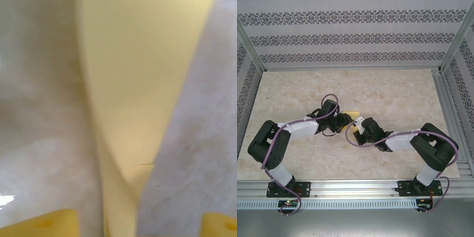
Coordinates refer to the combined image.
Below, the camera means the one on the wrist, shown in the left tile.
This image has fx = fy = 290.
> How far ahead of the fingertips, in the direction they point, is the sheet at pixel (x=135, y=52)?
about 7.3cm
